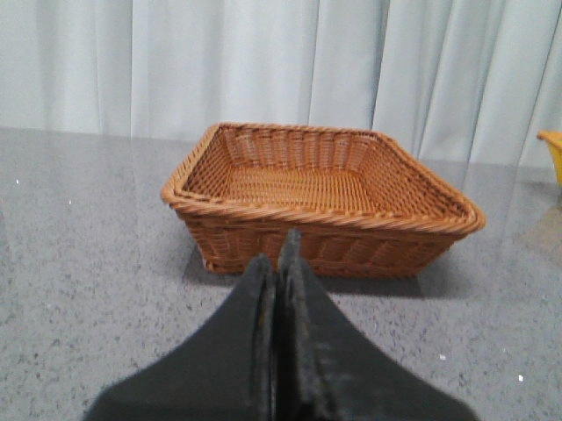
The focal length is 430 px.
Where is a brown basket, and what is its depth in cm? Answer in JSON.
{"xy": [373, 214], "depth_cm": 30.2}
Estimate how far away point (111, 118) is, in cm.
77.2
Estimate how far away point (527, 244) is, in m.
0.447
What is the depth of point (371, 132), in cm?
60.5
